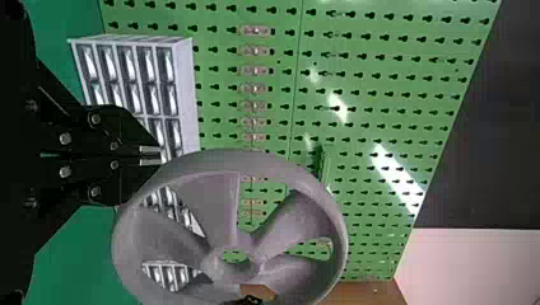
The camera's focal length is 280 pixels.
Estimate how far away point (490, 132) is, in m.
0.93
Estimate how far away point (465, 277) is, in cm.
131.1
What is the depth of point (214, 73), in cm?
74.8
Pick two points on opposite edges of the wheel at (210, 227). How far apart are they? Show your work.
Actual size: about 25.6 cm
Endpoints: (115, 227), (344, 227)
Size in pixels = 344 - 115 = 229 px
